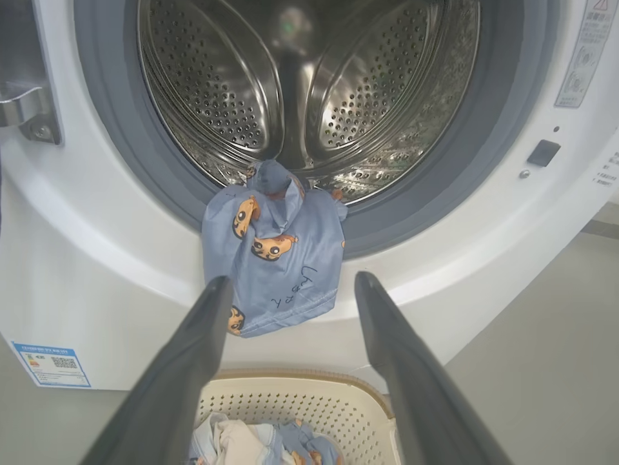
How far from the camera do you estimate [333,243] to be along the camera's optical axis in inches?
12.48

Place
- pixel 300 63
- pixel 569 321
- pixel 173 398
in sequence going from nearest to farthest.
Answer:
pixel 173 398
pixel 300 63
pixel 569 321

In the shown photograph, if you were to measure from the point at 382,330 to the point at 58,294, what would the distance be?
1.117ft

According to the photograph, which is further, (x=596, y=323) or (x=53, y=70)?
(x=596, y=323)

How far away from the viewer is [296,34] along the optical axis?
1.645ft

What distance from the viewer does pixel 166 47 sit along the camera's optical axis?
509 millimetres

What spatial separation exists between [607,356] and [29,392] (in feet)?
4.029

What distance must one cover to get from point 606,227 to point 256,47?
168.7 centimetres

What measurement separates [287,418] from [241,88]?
54.2 cm

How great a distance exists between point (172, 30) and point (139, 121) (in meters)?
0.372

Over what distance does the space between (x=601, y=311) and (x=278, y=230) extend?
1.158 meters

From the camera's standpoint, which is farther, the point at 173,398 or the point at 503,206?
the point at 503,206

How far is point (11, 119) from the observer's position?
0.602 ft

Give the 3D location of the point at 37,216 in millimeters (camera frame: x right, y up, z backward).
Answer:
(-214, 13, -239)

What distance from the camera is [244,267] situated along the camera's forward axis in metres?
0.287

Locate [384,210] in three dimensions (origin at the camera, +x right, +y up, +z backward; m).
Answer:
(0.080, 0.023, -0.343)

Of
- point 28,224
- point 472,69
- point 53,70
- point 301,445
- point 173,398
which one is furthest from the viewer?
point 301,445

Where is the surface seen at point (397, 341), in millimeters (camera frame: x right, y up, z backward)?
(21, -26, -75)

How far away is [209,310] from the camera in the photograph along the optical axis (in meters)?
0.084

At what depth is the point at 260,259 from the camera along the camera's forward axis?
0.983ft

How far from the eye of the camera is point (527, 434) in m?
0.560

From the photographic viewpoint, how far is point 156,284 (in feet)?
1.008

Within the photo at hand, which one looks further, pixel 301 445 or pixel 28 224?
pixel 301 445
